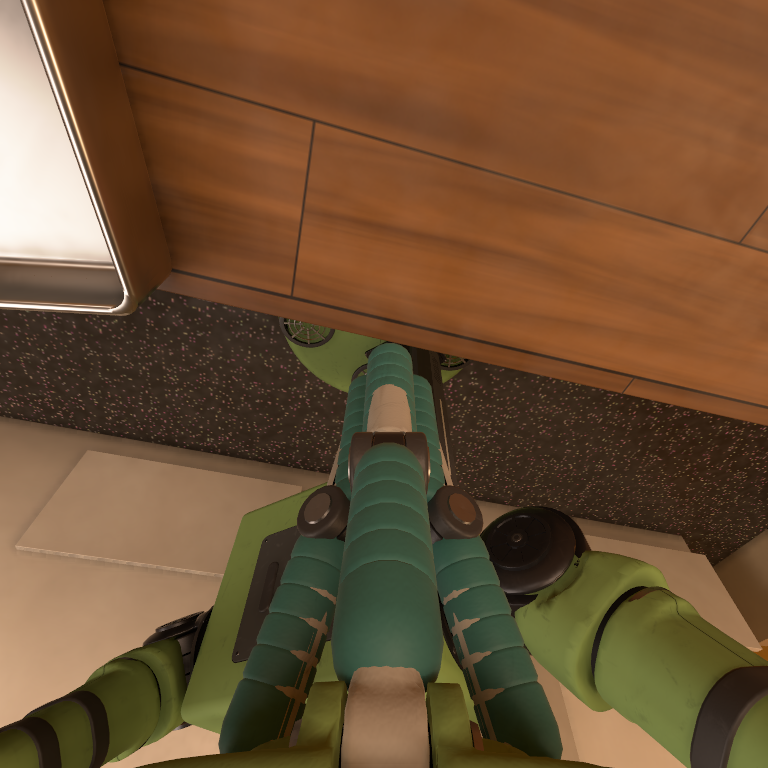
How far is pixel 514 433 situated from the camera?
5.238 feet

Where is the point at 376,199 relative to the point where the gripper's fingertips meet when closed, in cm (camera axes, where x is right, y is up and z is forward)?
(-0.7, 12.6, 14.9)

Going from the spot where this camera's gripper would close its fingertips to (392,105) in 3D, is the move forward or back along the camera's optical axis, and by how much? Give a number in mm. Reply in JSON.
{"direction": "forward", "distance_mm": 117}

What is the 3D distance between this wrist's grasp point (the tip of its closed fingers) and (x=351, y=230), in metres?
0.198

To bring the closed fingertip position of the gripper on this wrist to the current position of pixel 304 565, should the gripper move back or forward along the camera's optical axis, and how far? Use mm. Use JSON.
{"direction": "back", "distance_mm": 39}

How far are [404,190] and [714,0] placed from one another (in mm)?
181

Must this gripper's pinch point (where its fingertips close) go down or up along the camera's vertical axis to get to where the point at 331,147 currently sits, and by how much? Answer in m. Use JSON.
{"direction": "up", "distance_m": 0.150}

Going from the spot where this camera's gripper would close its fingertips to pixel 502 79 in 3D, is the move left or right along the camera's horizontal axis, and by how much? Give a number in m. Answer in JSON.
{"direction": "right", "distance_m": 0.065}

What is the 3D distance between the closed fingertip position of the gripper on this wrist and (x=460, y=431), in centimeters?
149.9

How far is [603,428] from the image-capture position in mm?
1573

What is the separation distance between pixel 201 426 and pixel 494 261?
1524 mm

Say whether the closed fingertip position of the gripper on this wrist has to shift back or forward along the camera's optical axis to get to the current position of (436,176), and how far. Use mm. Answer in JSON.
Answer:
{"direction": "forward", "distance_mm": 140}

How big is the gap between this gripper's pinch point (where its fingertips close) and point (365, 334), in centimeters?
21.9

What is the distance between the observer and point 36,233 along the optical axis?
0.292 m

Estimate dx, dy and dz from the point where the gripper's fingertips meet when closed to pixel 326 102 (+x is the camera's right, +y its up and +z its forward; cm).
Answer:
(-3.5, 16.9, 11.6)

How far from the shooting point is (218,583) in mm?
1325

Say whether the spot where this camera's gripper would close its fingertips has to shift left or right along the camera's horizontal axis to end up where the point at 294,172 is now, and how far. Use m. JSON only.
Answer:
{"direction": "left", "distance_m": 0.059}

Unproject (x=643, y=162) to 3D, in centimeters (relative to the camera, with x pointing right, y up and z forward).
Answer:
(16.1, 13.8, 26.6)

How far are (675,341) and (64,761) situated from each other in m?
0.573

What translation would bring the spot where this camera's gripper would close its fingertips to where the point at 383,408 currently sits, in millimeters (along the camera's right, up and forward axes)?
(-2, -1, -30)
